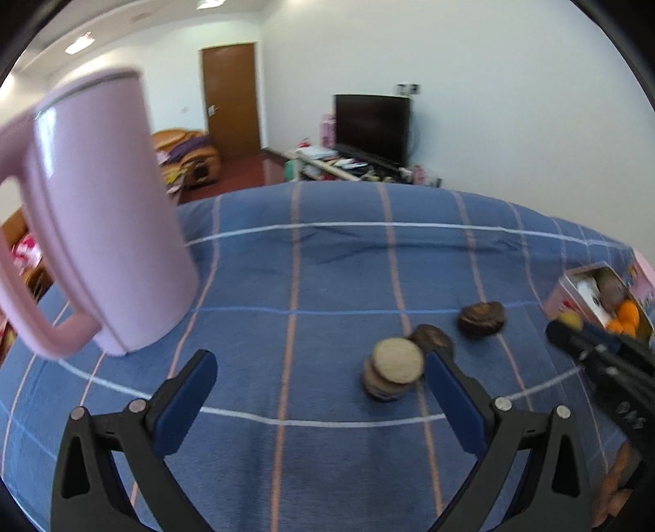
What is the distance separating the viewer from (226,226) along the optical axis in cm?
24.8

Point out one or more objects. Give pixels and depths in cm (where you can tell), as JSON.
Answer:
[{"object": "sofa", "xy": [188, 160], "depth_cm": 241.4}, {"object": "box", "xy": [594, 295]}, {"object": "television", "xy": [373, 127], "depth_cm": 140.2}, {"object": "dark wrinkled fruit", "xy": [480, 319], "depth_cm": 16.5}, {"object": "tall pink jug", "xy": [94, 221]}]

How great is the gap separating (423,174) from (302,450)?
1461 millimetres

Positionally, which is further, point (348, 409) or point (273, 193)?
point (273, 193)

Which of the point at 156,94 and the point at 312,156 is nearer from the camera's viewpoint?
the point at 312,156

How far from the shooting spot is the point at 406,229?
0.755 ft

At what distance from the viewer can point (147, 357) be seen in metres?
0.162

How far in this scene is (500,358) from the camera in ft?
0.516

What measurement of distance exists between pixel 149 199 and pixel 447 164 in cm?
147.3

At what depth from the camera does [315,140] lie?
7.746 ft

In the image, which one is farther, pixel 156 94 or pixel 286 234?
pixel 156 94

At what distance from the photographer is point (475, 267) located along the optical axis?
22.2 cm

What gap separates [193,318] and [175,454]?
118 millimetres

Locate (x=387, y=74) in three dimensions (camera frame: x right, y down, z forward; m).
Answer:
(0.456, -1.398, 1.229)

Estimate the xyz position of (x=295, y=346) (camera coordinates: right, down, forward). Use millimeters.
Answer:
(-18, 47, 175)

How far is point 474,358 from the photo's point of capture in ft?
0.529

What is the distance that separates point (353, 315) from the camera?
19.8 centimetres

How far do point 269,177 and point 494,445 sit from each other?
10.243 feet
